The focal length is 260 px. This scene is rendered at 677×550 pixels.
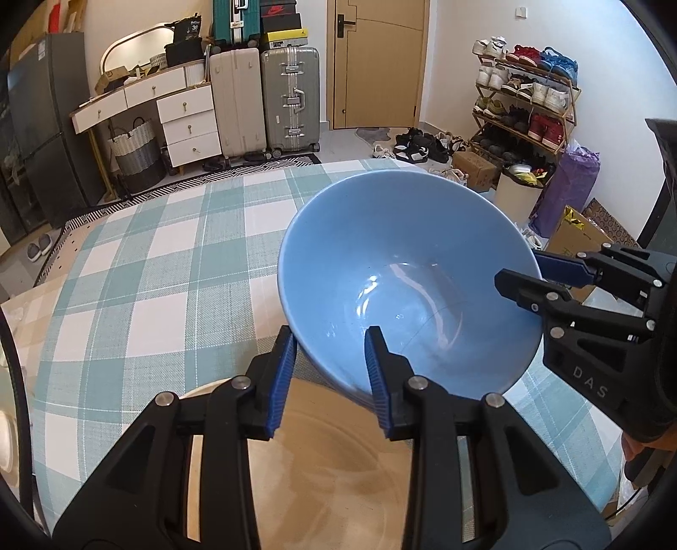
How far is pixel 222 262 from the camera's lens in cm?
36.6

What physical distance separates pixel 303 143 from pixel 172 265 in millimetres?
1931

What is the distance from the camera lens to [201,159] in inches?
73.90

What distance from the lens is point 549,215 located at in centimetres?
123.6

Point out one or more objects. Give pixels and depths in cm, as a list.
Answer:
- light blue bowl (402, 262): 22.1 cm
- checked tablecloth (169, 275): 34.0 cm
- tan plate (322, 466): 16.9 cm

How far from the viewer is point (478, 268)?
0.622 feet

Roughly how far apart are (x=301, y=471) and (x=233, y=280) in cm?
25.8

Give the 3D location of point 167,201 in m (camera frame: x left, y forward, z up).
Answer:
(0.374, 0.498, 0.146)

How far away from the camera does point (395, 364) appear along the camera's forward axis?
8.5 cm

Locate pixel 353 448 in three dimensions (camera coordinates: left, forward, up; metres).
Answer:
(-0.020, 0.178, -0.155)

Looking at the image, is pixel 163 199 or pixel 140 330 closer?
pixel 140 330

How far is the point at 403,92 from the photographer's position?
2433mm

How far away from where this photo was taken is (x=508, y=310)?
0.155 m

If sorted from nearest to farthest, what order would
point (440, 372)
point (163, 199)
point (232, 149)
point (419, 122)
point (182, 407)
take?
point (182, 407)
point (440, 372)
point (163, 199)
point (232, 149)
point (419, 122)

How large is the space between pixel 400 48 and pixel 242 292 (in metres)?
3.058

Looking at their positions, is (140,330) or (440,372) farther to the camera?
(140,330)

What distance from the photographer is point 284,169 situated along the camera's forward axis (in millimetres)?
585

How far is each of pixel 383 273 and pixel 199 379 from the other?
21.9 cm
